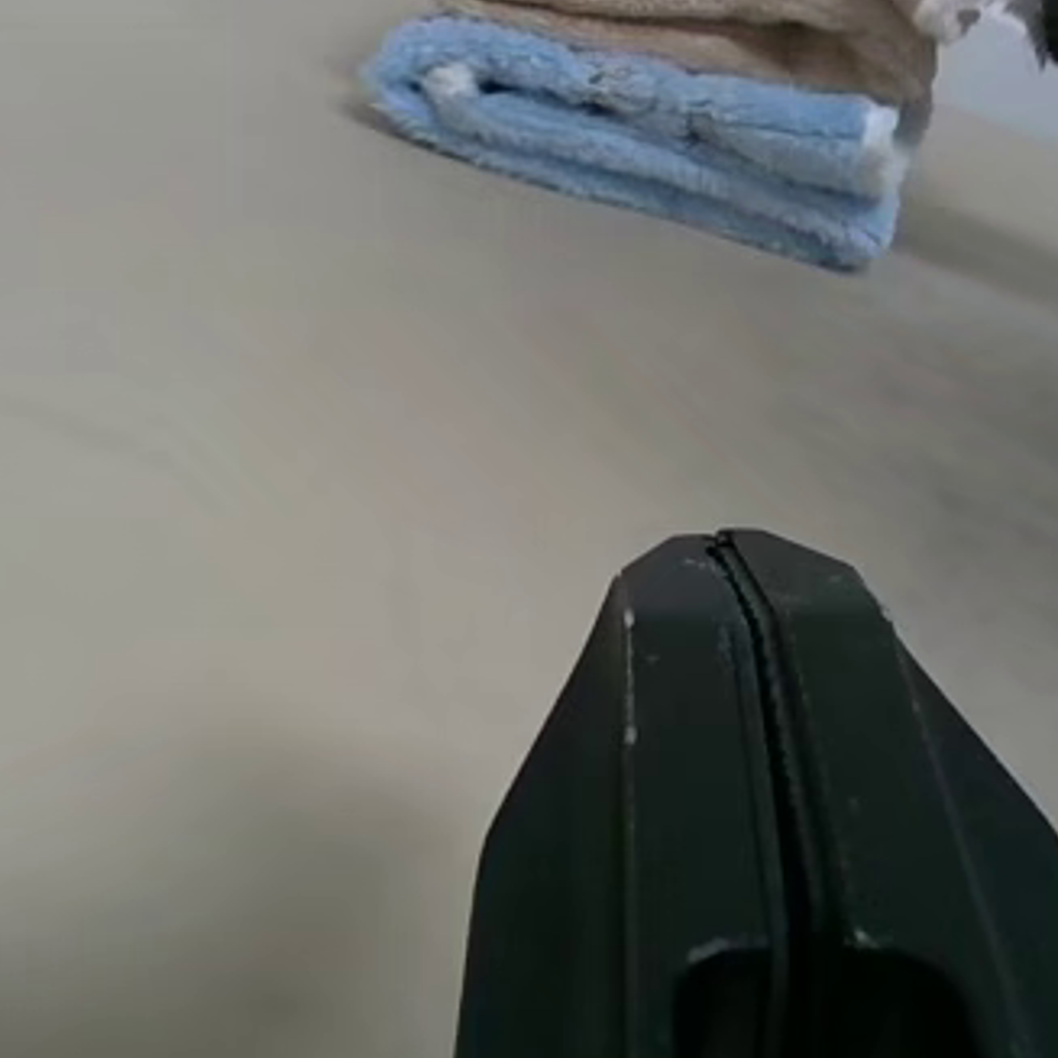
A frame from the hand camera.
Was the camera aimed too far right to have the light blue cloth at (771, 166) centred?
No.
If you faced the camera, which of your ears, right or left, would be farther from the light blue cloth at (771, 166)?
Right.
